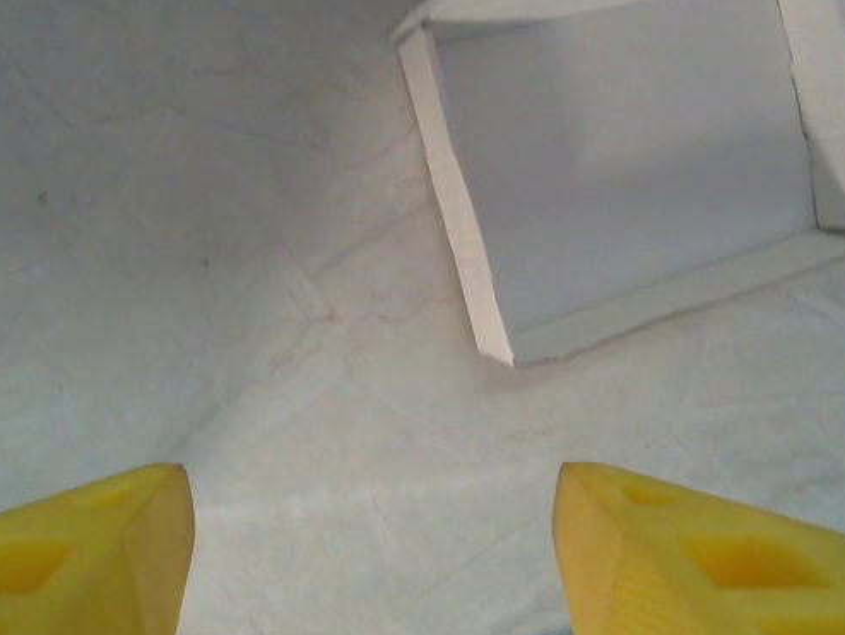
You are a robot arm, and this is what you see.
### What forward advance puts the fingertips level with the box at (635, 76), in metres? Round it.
Close to 0.24 m.

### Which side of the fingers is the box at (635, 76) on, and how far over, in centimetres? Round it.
For the box at (635, 76): 12 cm to the right.

